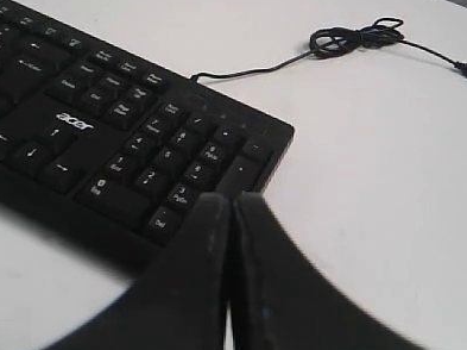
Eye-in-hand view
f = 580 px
Operator: Range to the keyboard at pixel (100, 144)?
Robot: 327 millimeters
Operator: Do you need to move left to be aligned with the keyboard?
Robot: yes
